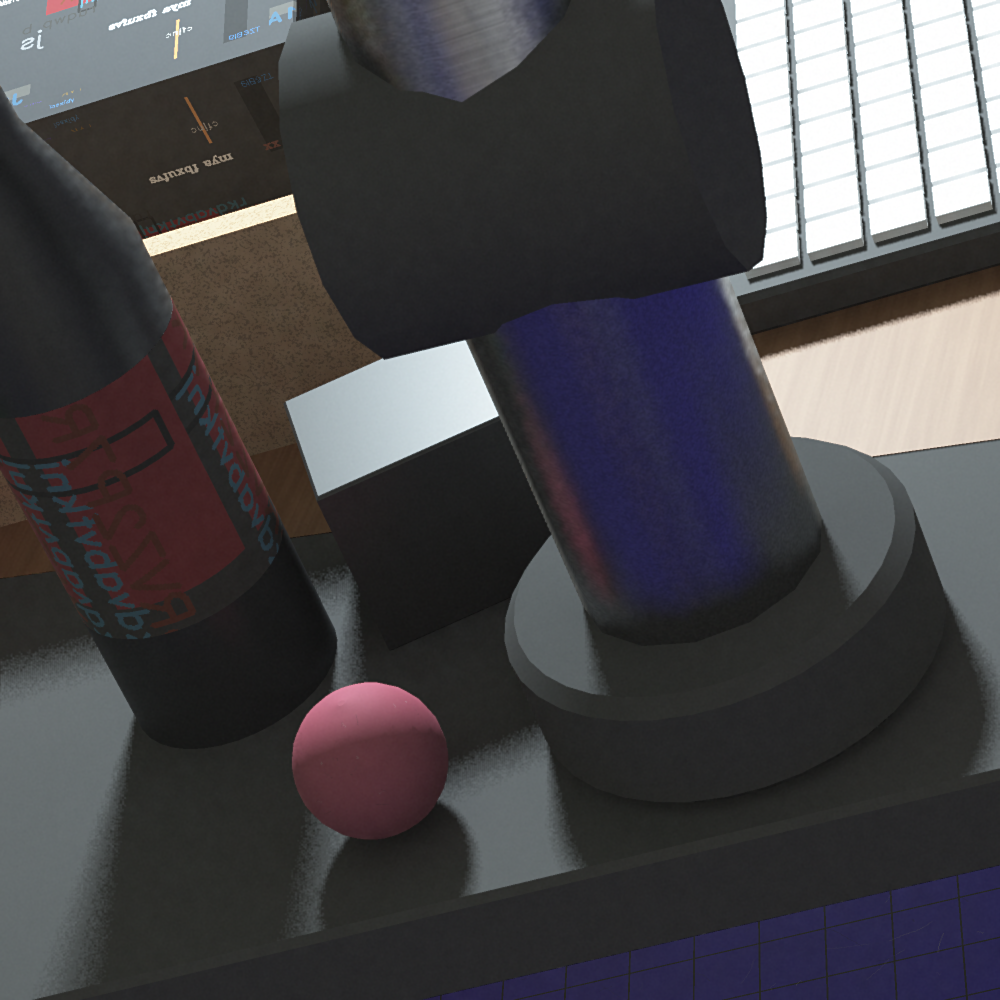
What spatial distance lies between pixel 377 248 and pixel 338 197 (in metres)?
0.014

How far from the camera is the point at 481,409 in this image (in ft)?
3.057

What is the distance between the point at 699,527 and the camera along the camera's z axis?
2.736 feet

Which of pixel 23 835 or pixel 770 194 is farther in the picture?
pixel 770 194

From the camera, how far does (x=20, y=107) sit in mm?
1135

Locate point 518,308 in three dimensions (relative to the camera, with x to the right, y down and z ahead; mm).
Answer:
(4, -43, 796)

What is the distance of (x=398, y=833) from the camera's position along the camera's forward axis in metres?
0.883

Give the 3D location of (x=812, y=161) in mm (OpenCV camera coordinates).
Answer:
(93, -101, 1048)

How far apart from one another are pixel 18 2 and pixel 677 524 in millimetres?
435

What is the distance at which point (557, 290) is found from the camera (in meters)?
0.788

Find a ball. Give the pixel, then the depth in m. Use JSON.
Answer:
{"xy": [370, 761], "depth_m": 0.867}

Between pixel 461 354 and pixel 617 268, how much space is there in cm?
18.0

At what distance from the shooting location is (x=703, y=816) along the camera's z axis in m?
0.855

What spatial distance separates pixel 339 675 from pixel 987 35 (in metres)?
0.293

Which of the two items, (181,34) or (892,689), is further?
(181,34)

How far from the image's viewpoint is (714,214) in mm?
772

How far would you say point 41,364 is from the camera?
879 millimetres

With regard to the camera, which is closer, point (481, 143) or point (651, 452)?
point (481, 143)
